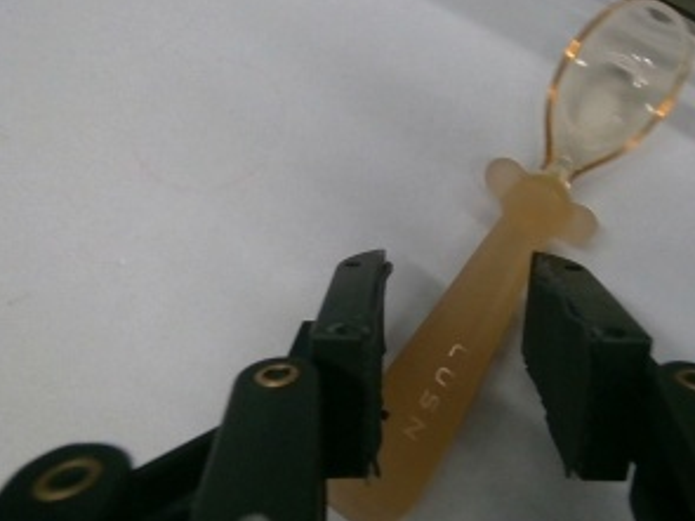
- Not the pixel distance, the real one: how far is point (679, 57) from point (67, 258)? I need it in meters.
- 0.159 m
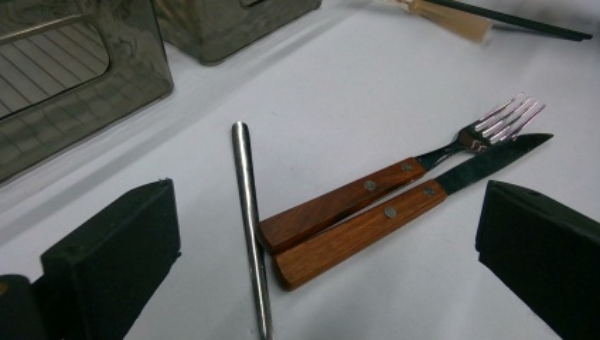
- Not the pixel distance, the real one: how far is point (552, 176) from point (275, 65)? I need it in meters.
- 0.201 m
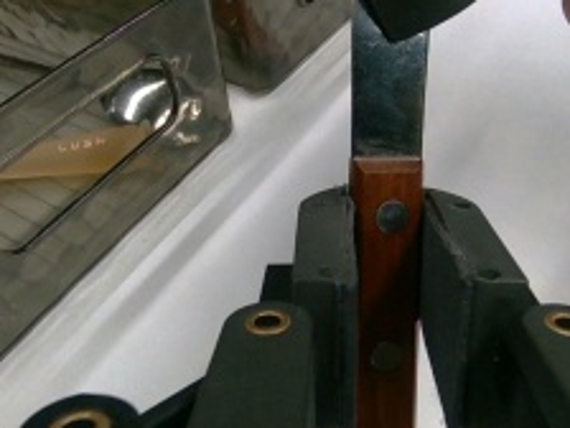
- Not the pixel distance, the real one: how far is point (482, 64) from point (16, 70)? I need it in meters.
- 0.249 m
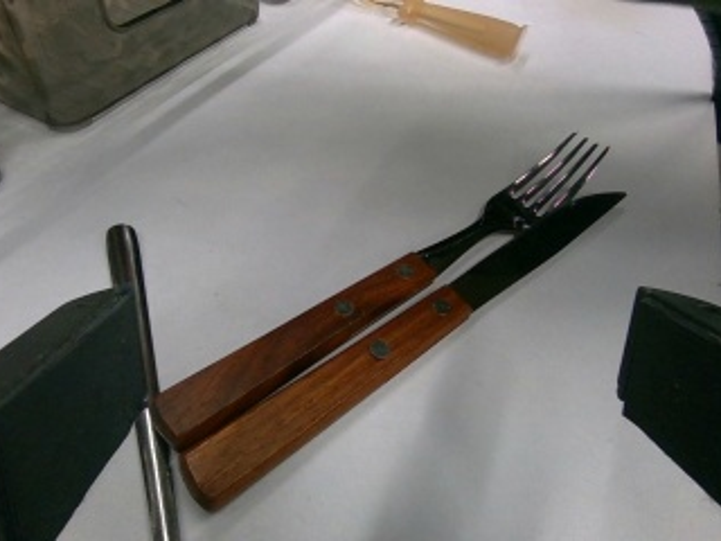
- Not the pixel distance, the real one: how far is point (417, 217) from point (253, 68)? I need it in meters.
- 0.130 m
